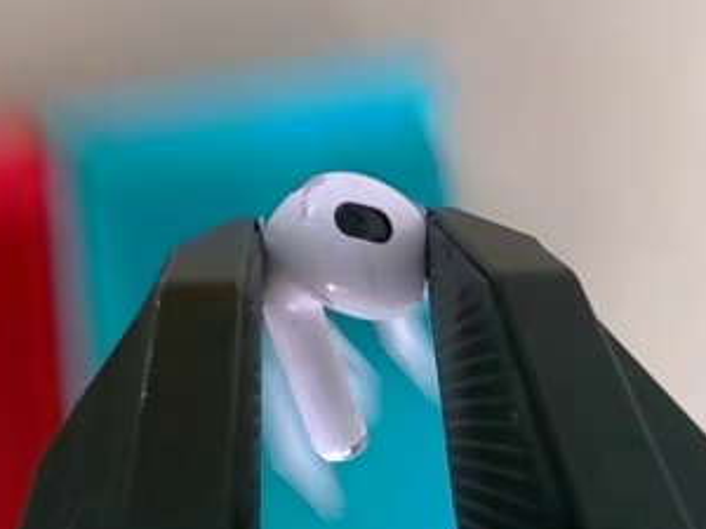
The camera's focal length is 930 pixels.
Operator: Range to the earbud at x=340, y=252? Give it in centimetres.
Robot: 9.7 centimeters
Operator: How far off is the point at x=363, y=295 from whoever took this picture? Give it in centimetres.
Robot: 9.8 centimeters
Operator: Is the gap between the camera and the point at x=158, y=342 smaller than 9 centimeters? Write 1 for yes and 0 for no.
Robot: 1
